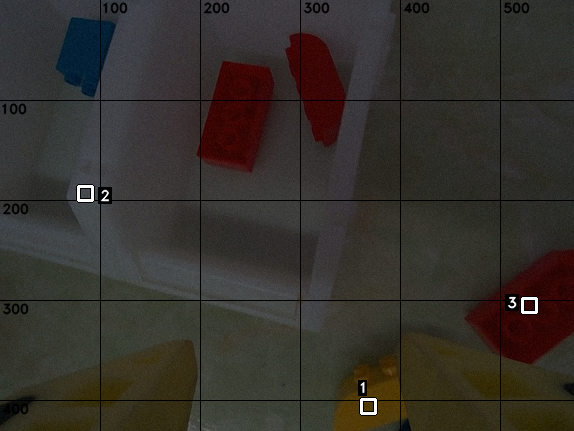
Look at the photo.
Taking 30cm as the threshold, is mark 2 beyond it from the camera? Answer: No.
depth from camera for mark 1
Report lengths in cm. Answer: 17.6cm.
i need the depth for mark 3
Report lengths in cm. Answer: 18.1cm.
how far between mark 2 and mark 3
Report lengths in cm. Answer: 23.0cm.
